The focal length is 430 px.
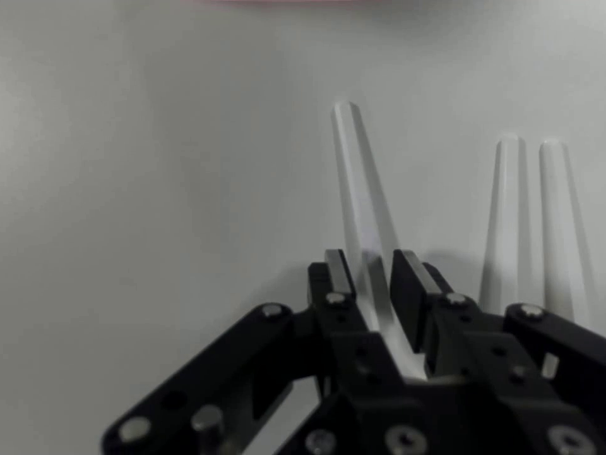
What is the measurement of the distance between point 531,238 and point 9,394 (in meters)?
0.241

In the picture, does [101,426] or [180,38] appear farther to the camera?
[101,426]

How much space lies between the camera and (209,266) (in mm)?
185

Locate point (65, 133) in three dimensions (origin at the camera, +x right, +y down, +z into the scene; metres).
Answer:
(-0.102, -0.041, 0.182)

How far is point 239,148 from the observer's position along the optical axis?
0.586 feet

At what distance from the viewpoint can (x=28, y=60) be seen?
0.179m

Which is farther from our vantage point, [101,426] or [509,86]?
[101,426]

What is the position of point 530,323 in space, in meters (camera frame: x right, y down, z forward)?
(0.059, 0.025, 0.115)

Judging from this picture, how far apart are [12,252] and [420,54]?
194 millimetres

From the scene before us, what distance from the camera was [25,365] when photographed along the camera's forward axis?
196mm

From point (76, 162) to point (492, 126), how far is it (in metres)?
0.173

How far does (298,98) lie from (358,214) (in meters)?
0.053

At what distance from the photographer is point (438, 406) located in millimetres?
88

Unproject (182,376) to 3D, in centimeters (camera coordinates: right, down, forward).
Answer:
(-2.6, 3.2, 9.3)

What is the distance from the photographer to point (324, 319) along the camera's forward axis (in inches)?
4.45

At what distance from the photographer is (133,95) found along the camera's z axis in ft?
0.586

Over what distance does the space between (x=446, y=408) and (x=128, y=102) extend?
6.43 inches

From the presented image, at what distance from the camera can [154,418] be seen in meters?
0.082

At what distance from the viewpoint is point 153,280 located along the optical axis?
0.615ft

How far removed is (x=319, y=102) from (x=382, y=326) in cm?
9.6
